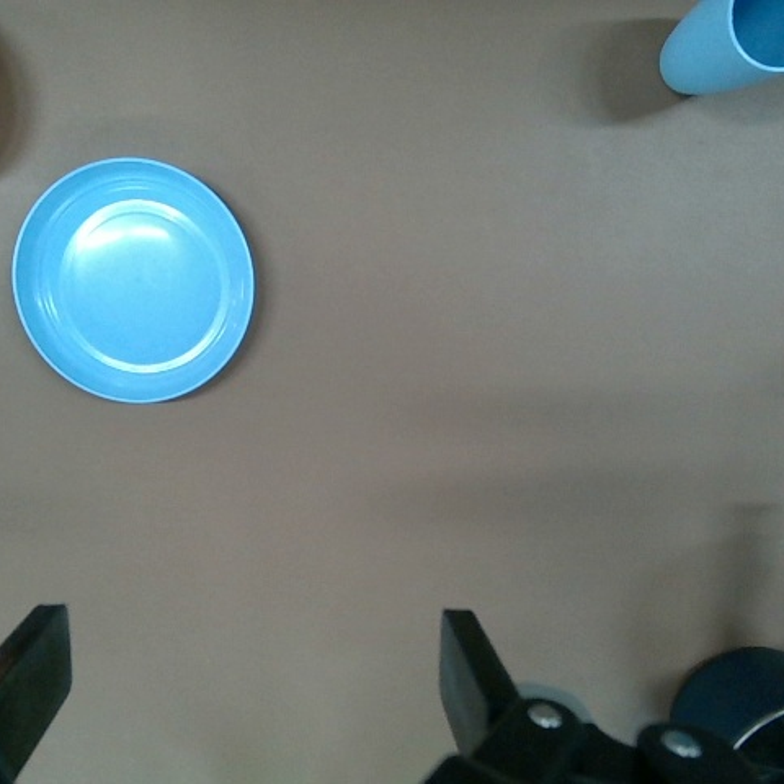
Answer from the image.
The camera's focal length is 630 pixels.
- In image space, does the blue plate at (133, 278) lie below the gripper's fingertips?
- No
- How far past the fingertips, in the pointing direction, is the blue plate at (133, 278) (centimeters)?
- Around 38.7 centimeters
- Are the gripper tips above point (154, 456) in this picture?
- No
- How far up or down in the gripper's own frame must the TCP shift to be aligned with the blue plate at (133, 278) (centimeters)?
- Up by 11.4 centimeters
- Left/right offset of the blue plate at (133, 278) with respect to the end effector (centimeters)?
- Left by 12.9 centimeters
